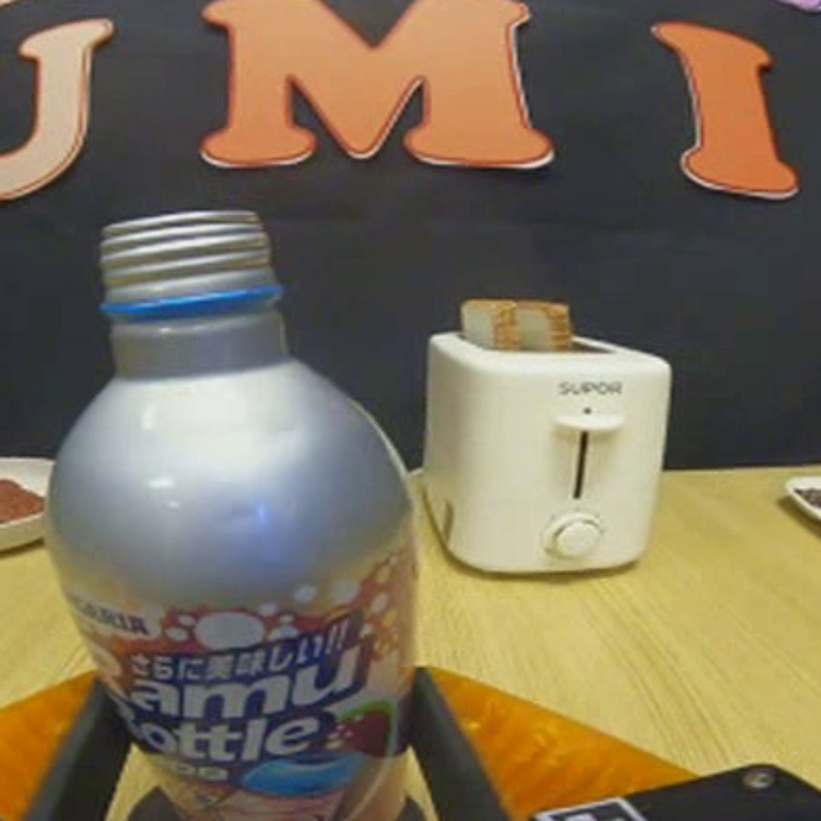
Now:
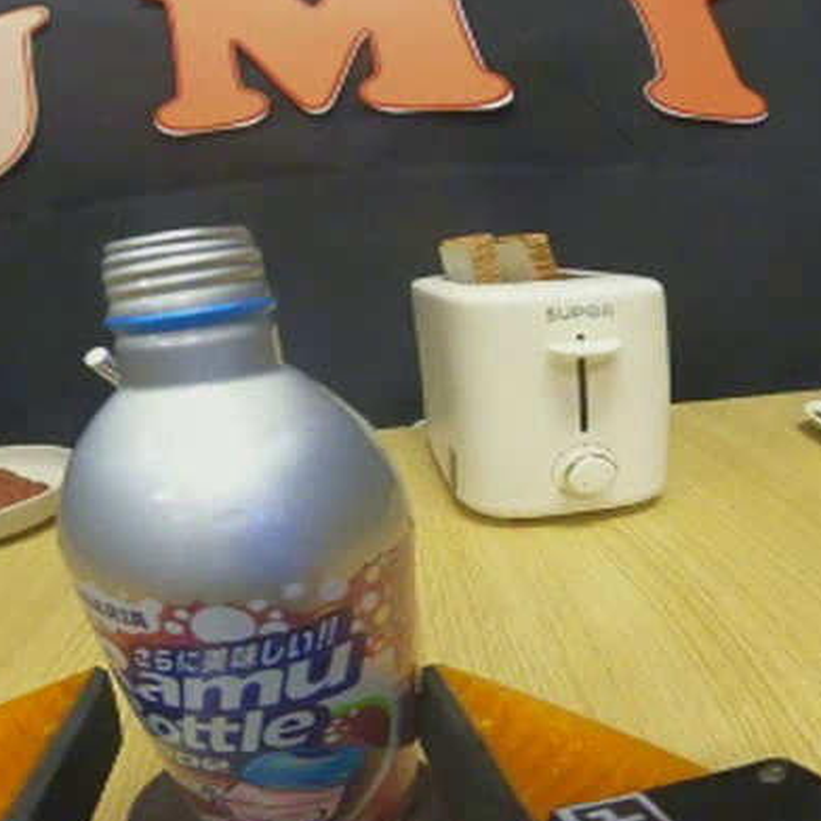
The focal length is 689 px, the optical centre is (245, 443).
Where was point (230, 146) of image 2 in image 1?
[271, 182]
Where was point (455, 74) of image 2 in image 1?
[500, 130]
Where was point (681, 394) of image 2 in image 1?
[671, 466]
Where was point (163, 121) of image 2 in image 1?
[209, 150]
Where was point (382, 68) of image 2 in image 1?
[430, 118]
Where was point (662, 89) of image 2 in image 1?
[698, 159]
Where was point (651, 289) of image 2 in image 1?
[659, 369]
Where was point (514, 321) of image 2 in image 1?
[526, 389]
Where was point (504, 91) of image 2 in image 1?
[544, 151]
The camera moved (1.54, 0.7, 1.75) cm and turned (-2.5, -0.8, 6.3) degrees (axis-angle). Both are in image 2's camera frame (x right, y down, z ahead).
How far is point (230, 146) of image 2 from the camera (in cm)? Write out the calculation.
Same point in image 1: (271, 182)
Lens distortion: too large to triangulate
Depth: about 75.0 cm
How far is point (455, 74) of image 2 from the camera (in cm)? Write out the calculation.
Same point in image 1: (500, 130)
Lens distortion: too large to triangulate
Depth: about 65.0 cm
